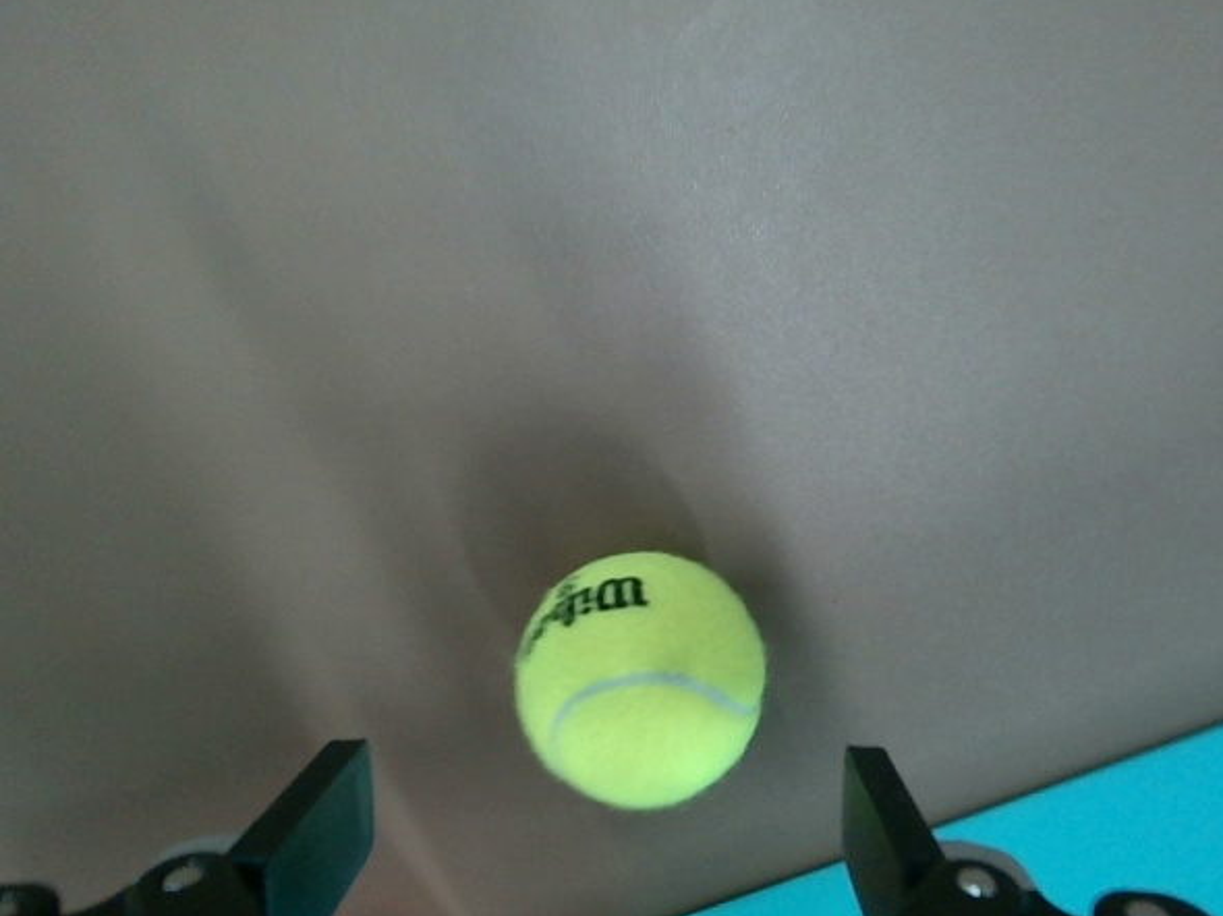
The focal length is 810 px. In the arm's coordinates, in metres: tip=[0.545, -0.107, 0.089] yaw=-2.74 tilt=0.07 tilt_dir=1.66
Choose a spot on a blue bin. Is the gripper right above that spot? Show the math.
Blue bin: pixel (1182, 823)
Going straight down, the gripper lands at: (621, 723)
Offset right in the image: about 0.153 m
Offset up in the image: about -0.049 m
Image right, in the arm's axes = (cos(yaw), sin(yaw)) = (cos(-2.74), sin(-2.74)) = (-0.920, -0.391)
Image up, in the arm's axes = (-sin(yaw), cos(yaw)) = (0.391, -0.920)
Move = offset right * image right + offset up * image up = 0.153 * (-0.920, -0.391) + (-0.049) * (0.391, -0.920) = (-0.160, -0.015) m
New position = tip + move = (0.545, -0.107) + (-0.160, -0.015) = (0.385, -0.122) m
Length of the move = sqrt((-0.160)^2 + (-0.015)^2) = 0.161 m
Lined up (within 0.02 m)? 0.161 >= 0.02, so no
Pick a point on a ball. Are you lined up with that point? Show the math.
Ball: pixel (639, 680)
Going straight down, the gripper lands at: (621, 723)
Offset right in the image: about 0.005 m
Offset up in the image: about 0.009 m
Image right, in the arm's axes = (cos(yaw), sin(yaw)) = (cos(-2.74), sin(-2.74)) = (-0.920, -0.391)
Image up, in the arm's axes = (-sin(yaw), cos(yaw)) = (0.391, -0.920)
Move = offset right * image right + offset up * image up = 0.005 * (-0.920, -0.391) + 0.009 * (0.391, -0.920) = (-0.001, -0.010) m
New position = tip + move = (0.545, -0.107) + (-0.001, -0.010) = (0.544, -0.117) m
Length of the move = sqrt((-0.001)^2 + (-0.010)^2) = 0.010 m
Lined up (within 0.02 m)? 0.010 < 0.02, so yes
